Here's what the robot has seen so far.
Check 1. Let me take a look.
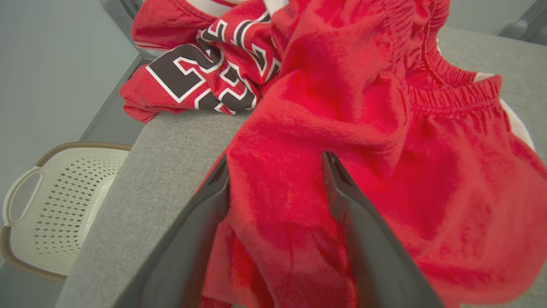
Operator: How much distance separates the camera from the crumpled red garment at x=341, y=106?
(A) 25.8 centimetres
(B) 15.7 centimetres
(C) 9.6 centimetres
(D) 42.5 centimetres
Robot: (C)
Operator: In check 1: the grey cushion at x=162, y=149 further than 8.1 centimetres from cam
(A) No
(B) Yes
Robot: (B)
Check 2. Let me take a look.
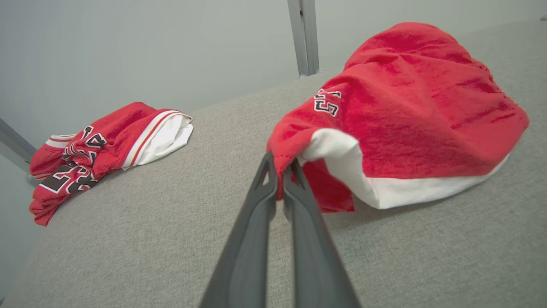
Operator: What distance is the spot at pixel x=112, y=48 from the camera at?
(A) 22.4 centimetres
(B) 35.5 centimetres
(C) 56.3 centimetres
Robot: (C)
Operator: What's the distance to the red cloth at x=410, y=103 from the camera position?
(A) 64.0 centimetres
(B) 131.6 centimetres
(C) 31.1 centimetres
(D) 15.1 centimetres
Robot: (D)
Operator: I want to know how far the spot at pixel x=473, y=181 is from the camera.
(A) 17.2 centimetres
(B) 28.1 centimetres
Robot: (A)
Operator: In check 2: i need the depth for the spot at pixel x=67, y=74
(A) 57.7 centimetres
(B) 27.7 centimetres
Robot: (A)
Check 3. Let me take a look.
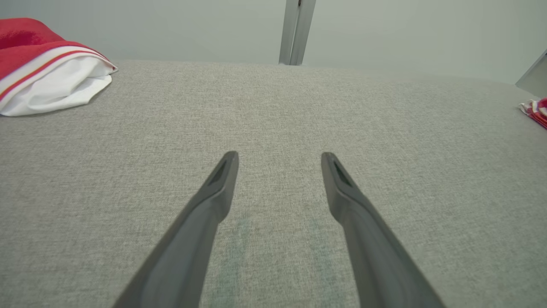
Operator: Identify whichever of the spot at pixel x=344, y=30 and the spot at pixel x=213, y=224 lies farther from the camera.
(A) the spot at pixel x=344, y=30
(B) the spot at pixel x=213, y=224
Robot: (A)
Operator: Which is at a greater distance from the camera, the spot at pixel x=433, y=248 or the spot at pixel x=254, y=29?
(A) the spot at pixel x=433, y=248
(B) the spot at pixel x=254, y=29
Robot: (B)
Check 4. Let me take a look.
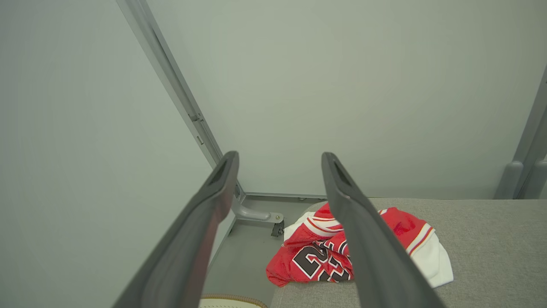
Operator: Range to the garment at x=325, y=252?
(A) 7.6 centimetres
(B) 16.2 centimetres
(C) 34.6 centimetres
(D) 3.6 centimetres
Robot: (C)
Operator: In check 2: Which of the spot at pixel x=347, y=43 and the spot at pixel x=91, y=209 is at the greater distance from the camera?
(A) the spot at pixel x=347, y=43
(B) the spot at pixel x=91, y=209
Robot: (A)
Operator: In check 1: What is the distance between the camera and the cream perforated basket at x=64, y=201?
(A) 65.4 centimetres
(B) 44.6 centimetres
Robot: (B)
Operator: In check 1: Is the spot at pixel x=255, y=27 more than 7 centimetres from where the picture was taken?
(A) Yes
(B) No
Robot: (A)
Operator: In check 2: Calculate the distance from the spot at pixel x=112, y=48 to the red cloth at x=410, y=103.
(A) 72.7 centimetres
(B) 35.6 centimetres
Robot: (A)
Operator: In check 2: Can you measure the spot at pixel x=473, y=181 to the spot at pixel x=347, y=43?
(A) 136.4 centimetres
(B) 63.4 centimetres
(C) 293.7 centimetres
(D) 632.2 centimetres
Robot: (B)
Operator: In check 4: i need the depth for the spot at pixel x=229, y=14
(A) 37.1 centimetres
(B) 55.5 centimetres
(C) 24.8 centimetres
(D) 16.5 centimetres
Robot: (B)
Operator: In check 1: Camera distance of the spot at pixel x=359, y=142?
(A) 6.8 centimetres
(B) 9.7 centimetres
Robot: (B)
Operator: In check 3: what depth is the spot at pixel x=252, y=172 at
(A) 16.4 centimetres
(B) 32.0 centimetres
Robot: (A)
